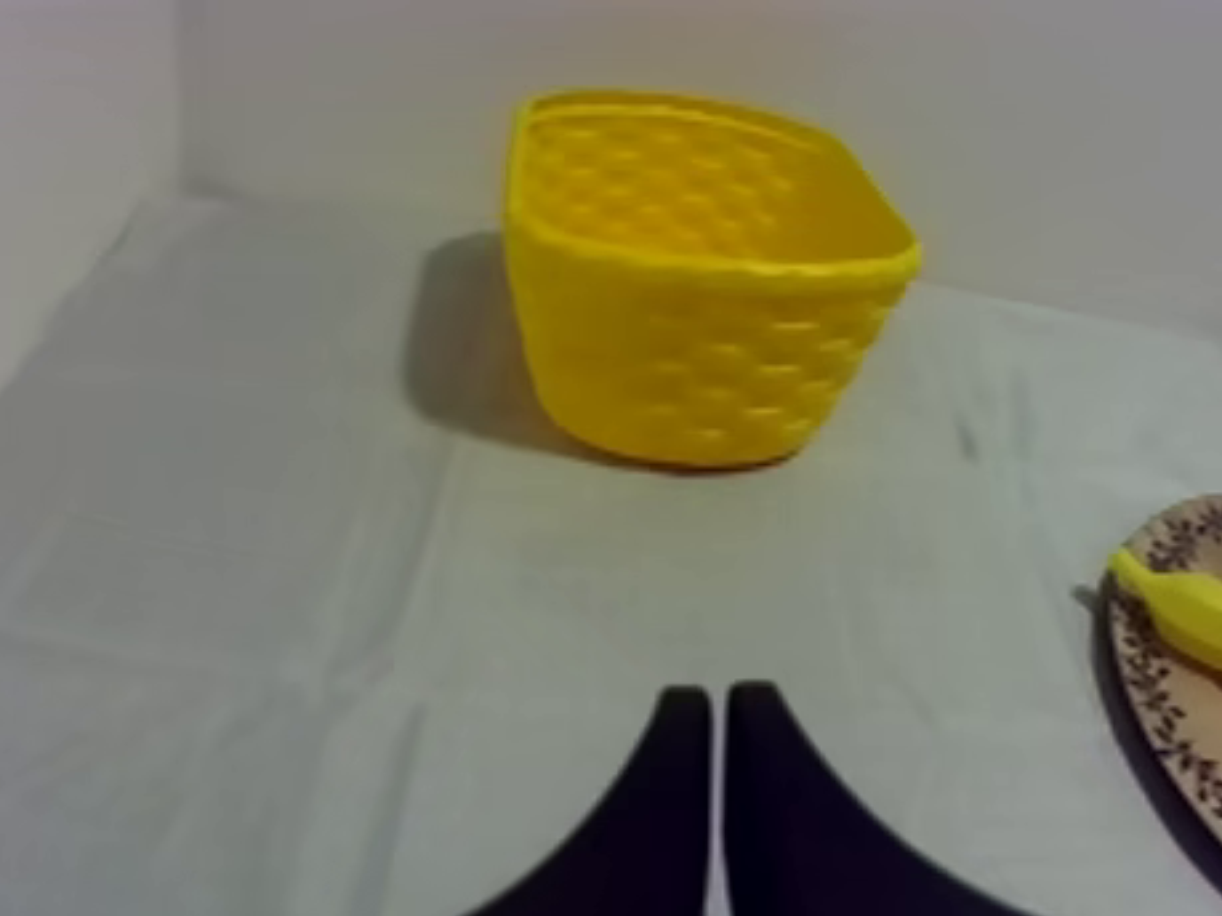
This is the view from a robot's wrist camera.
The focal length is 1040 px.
width of the lattice-walled yellow basket at (669, 270) in scene = 17 cm
